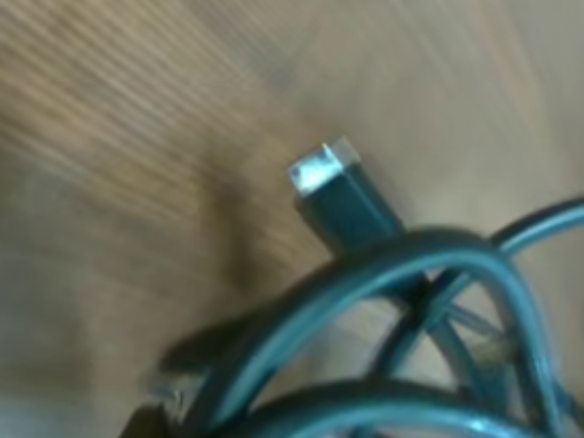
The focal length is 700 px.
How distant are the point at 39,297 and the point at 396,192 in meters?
0.160

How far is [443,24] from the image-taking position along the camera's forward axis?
0.873 feet

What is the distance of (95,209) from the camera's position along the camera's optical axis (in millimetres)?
162

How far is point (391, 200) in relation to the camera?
27.9 centimetres

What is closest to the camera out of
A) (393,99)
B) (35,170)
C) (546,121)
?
(35,170)

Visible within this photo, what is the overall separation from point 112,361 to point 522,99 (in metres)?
0.250

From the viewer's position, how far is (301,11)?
19.9cm

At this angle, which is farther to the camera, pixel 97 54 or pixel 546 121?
pixel 546 121

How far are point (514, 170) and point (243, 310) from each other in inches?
8.00

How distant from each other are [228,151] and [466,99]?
14.5 centimetres

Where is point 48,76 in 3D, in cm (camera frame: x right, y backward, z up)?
(-5.1, -14.0, 3.0)

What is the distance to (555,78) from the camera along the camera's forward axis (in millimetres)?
376

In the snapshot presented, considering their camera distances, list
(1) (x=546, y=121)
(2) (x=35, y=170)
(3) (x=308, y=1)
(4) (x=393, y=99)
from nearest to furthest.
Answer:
(2) (x=35, y=170) < (3) (x=308, y=1) < (4) (x=393, y=99) < (1) (x=546, y=121)

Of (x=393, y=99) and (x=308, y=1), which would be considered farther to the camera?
(x=393, y=99)

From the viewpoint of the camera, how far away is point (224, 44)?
0.179m

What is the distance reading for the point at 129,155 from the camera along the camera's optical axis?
165mm

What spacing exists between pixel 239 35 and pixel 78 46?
0.051m

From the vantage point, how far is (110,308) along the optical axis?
0.177 meters

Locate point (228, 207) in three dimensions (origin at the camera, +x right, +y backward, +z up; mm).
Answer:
(-19, -202, 3)

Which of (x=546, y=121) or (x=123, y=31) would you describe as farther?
(x=546, y=121)

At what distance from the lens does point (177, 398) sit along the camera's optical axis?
212 mm

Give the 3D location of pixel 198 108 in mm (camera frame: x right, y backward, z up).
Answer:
(-25, -179, 29)
